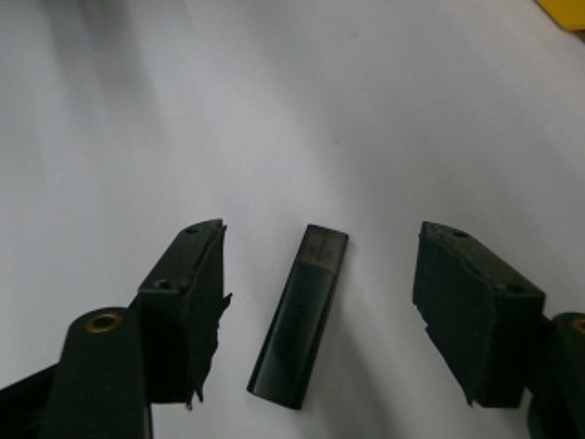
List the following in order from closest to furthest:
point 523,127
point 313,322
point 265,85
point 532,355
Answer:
point 532,355 → point 313,322 → point 523,127 → point 265,85

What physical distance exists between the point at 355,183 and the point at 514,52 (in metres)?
0.096

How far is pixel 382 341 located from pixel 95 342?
0.100 meters

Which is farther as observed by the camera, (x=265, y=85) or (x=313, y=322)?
(x=265, y=85)

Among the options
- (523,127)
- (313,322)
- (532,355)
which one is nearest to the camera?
(532,355)

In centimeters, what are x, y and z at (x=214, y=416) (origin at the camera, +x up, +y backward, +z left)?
(-6.6, -13.2, 2.6)

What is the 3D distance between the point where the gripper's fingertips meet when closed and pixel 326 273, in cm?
2.9

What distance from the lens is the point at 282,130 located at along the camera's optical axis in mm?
173

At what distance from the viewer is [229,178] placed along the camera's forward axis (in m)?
0.167

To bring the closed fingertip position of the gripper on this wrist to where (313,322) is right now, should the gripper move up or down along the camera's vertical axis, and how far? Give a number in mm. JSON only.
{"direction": "down", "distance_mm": 28}

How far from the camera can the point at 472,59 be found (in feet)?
0.585

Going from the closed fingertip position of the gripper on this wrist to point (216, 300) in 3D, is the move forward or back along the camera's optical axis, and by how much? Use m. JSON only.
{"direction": "back", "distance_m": 0.022}

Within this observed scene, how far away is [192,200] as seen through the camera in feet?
0.538

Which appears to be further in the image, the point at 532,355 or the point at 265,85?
the point at 265,85

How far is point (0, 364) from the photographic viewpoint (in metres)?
0.144

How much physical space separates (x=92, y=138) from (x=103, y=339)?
14.6 centimetres

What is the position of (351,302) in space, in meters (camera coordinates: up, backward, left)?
(-0.030, -0.143, -0.021)

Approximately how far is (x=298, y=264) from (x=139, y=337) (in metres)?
0.083

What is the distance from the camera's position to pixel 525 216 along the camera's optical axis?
0.149m

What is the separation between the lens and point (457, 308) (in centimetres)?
8.2

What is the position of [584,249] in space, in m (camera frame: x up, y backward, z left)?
(-0.011, -0.142, -0.103)

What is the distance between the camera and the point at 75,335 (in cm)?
6.2

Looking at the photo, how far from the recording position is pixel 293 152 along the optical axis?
0.552 feet

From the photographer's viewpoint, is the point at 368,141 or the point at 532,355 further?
the point at 368,141

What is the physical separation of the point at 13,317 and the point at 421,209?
0.164 m

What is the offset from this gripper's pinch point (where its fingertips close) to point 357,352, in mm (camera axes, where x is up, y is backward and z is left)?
(-39, -23, -17)

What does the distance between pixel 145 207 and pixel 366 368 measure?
0.351 feet
